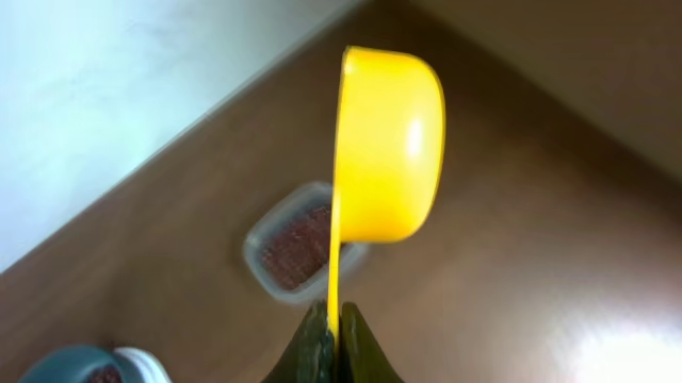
Sideways distance, fingertips to the yellow scoop?

right 1.1 centimetres

The yellow scoop relative to the end effector axis, up/down, as seen from the wrist camera?

up 3.9 centimetres

By how much should the gripper move forward to bring its tips level with the yellow scoop?

2.3 centimetres

